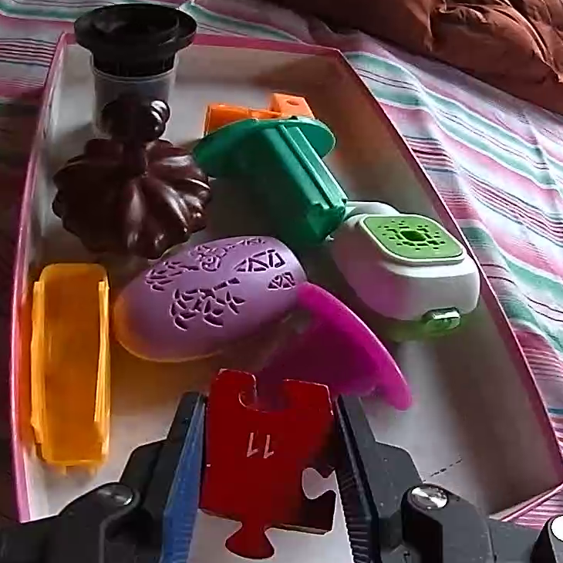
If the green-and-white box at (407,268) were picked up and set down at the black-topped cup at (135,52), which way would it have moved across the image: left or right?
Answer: left
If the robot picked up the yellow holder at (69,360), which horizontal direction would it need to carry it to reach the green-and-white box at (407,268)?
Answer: right
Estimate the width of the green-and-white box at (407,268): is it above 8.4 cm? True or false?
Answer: false
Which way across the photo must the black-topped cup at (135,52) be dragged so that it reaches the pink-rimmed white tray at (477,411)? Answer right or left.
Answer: right
